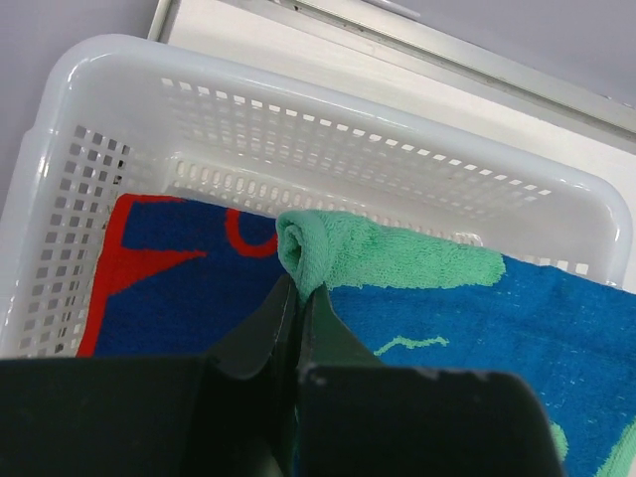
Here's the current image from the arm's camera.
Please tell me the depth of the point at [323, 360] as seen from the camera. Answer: 75 mm
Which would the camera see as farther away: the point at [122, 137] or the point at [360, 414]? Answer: the point at [122, 137]
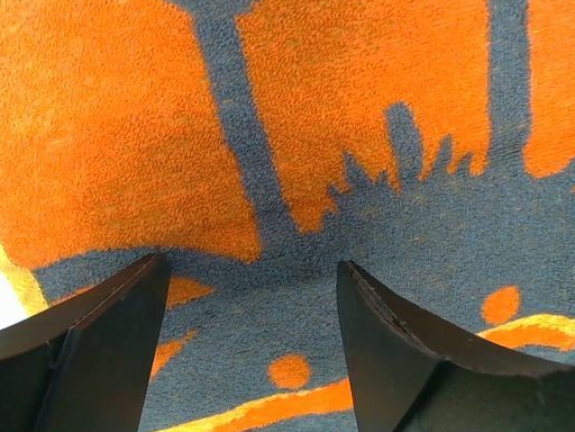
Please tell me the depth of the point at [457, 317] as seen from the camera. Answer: 193 mm
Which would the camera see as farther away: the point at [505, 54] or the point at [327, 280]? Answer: the point at [327, 280]
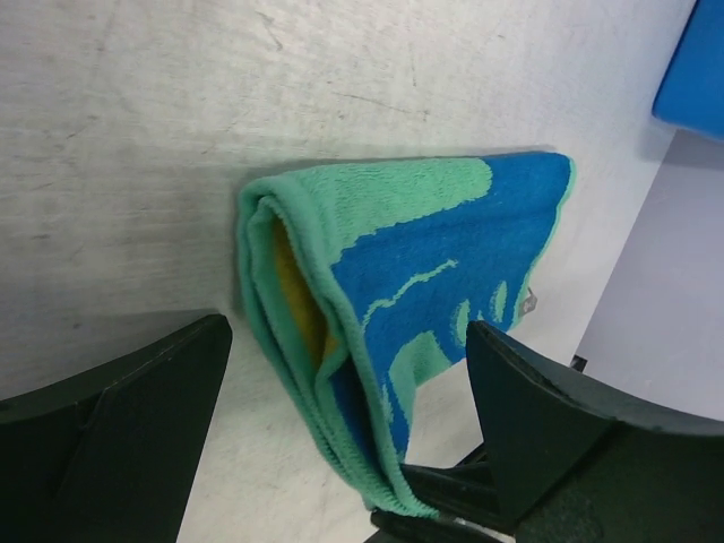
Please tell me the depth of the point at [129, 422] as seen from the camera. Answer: 89 mm
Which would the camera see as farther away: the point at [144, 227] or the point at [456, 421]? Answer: the point at [456, 421]
